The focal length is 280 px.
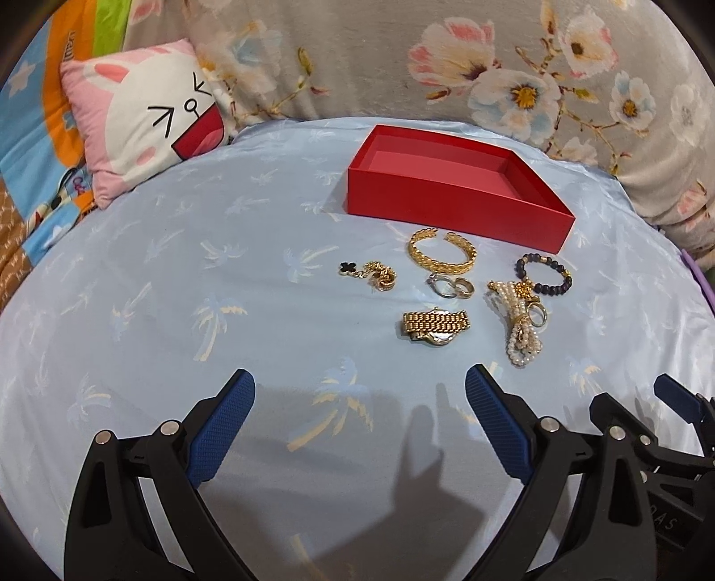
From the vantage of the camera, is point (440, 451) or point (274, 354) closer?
point (440, 451)

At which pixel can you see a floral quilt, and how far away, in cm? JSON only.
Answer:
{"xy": [447, 62], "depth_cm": 39.2}

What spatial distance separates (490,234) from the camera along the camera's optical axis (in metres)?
0.246

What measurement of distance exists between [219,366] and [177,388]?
0.102 feet

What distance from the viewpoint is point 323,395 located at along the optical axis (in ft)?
0.445

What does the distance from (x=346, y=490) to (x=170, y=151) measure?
0.572m

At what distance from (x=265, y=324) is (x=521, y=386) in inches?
6.51

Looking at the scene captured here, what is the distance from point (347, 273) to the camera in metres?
0.203

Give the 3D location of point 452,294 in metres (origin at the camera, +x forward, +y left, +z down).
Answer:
(0.192, -0.069, 0.003)

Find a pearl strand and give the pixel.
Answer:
[518, 323]

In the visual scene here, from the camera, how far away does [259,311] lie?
0.568 ft

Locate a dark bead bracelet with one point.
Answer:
(542, 275)

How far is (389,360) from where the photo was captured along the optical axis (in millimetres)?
153

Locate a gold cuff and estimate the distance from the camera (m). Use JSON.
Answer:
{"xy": [442, 257], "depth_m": 0.226}

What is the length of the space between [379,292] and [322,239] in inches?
3.04

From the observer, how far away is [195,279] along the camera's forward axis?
19.0 centimetres

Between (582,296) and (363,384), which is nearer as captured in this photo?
(363,384)

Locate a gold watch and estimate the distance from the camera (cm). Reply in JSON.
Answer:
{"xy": [435, 327], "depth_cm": 16.0}

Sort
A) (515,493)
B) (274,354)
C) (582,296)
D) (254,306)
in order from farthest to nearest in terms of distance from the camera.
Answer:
(582,296) → (254,306) → (274,354) → (515,493)

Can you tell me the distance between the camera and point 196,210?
271mm

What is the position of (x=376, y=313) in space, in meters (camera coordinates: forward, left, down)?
(0.178, -0.012, 0.015)

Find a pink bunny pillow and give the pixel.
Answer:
(143, 116)

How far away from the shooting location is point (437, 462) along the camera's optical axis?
111 mm
